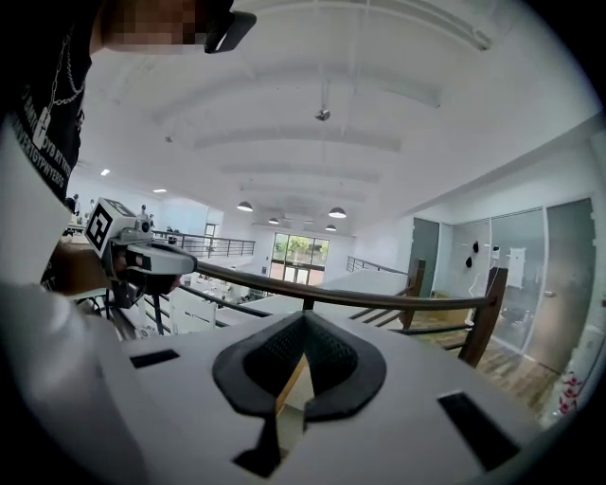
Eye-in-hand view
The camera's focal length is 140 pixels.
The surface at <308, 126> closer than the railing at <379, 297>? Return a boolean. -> False
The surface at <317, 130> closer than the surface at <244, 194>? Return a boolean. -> True
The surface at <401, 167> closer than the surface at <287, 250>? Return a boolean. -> True
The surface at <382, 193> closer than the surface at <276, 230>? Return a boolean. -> True
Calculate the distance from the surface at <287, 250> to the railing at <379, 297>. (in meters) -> 6.52 metres
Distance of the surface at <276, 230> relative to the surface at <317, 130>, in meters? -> 5.15 metres
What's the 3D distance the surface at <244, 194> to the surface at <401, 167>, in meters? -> 6.04 metres
